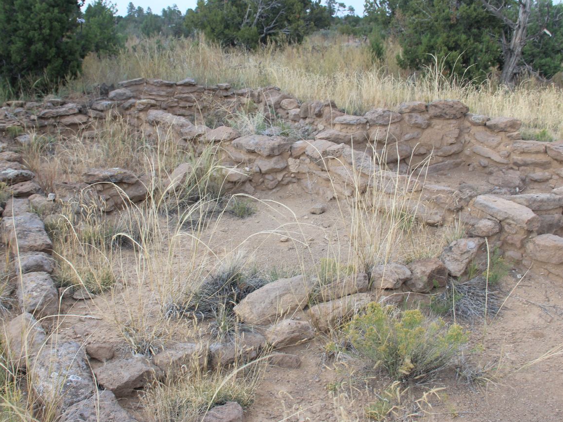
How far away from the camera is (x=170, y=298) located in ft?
10.8

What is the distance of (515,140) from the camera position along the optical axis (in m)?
6.05

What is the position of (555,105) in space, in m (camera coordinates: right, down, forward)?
(3.81, -1.47, 7.11)

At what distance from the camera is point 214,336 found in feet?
10.1

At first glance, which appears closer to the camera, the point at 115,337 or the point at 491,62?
the point at 115,337

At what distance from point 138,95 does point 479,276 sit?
19.8 feet

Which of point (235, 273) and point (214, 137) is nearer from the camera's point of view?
point (235, 273)

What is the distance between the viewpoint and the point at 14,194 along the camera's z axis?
494 cm

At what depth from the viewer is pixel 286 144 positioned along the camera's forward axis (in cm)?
623

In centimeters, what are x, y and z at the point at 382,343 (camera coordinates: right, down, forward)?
(53, 70, 272)

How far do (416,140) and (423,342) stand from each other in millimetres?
4477

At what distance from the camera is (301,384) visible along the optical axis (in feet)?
9.14

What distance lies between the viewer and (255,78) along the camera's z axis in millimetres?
8614

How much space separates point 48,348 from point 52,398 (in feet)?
1.57

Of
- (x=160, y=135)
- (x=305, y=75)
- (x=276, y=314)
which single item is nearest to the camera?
(x=276, y=314)

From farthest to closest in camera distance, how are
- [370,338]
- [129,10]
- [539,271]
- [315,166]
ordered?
[129,10]
[315,166]
[539,271]
[370,338]

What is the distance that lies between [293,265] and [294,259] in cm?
17

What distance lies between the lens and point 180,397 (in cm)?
244

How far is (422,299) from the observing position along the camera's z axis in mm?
3532

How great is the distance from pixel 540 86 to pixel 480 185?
3.78m

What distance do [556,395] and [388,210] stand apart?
218 cm

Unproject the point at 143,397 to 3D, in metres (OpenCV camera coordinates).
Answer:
(-0.67, 0.90, 2.50)
